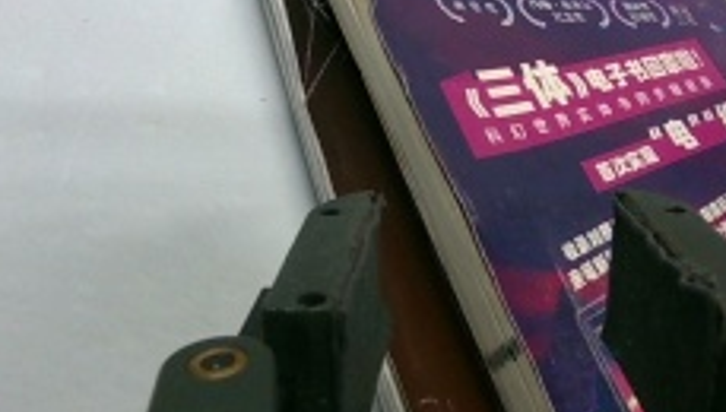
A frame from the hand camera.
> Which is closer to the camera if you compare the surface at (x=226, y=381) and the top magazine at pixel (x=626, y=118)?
The surface at (x=226, y=381) is closest.
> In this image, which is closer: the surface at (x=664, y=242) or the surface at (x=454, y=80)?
The surface at (x=664, y=242) is in front.
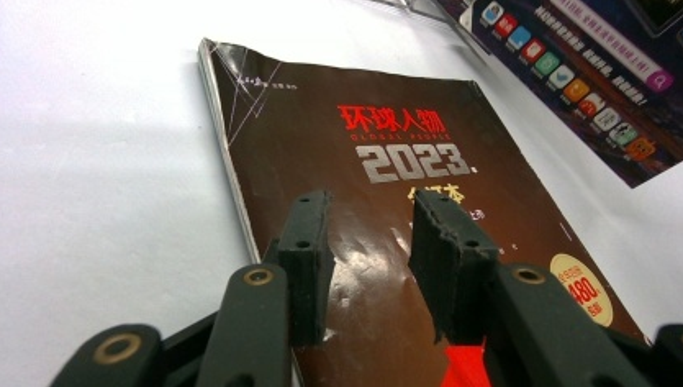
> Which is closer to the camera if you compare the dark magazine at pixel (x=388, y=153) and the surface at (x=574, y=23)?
The dark magazine at pixel (x=388, y=153) is closest.
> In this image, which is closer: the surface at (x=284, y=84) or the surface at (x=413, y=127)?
The surface at (x=284, y=84) is in front.
